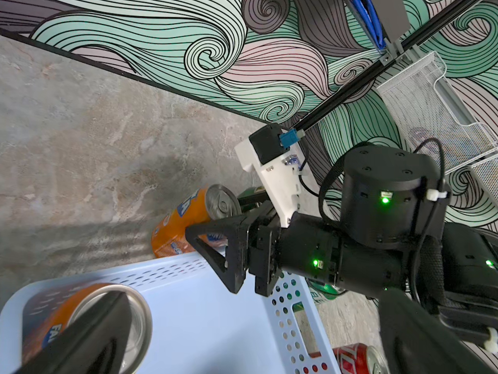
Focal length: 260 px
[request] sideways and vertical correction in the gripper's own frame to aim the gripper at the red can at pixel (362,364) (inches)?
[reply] It's 5.8 inches right and 12.1 inches down.
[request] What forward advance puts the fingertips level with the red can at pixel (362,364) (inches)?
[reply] The red can at pixel (362,364): 5.2 inches.
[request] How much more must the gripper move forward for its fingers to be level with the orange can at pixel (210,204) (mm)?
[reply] Around 172 millimetres forward.
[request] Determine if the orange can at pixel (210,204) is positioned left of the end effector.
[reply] Yes.
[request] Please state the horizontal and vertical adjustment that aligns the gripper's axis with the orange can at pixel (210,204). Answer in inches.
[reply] Go 1.9 inches left and 3.5 inches down.
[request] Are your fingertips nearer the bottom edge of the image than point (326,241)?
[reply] Yes.
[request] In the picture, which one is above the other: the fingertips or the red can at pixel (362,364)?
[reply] The fingertips appear above the red can at pixel (362,364) in the picture.
